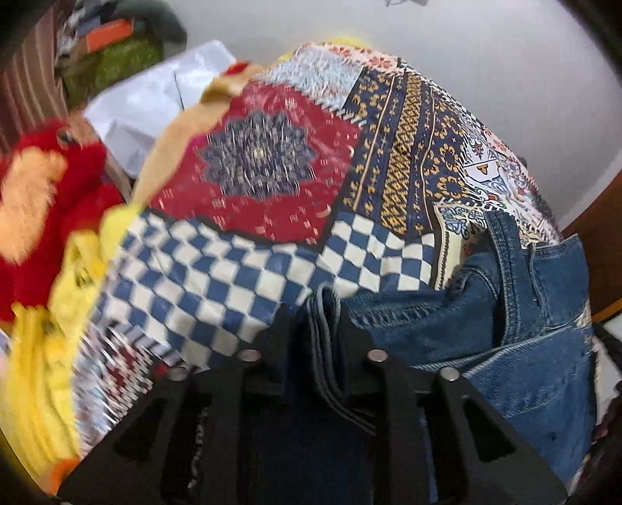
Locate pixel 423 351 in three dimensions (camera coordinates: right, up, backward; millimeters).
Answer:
(61, -56, -113)

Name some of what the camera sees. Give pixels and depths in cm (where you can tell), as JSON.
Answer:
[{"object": "patchwork bedspread", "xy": [272, 175], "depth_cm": 22.1}, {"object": "blue denim jacket", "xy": [505, 311], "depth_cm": 11.5}, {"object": "cluttered shelf", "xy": [113, 51]}]

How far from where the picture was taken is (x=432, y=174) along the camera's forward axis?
0.837ft

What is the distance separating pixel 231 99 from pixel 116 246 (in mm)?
211

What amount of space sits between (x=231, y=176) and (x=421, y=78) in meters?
0.392

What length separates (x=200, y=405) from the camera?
6.2cm

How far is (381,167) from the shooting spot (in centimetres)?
24.5

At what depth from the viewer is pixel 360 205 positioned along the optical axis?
197mm

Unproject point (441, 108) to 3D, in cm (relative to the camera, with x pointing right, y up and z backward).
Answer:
(21.3, 23.1, -29.8)

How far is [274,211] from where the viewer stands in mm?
187

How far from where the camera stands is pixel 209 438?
41mm

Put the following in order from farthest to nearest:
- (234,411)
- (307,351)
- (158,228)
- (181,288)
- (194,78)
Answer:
1. (194,78)
2. (158,228)
3. (181,288)
4. (307,351)
5. (234,411)

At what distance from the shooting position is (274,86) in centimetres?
23.9

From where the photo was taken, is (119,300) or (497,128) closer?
(119,300)

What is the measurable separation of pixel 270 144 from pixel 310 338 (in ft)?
0.658

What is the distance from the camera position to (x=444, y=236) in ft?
0.557

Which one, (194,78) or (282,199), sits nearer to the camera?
(282,199)

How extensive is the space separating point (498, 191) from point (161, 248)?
1.440ft
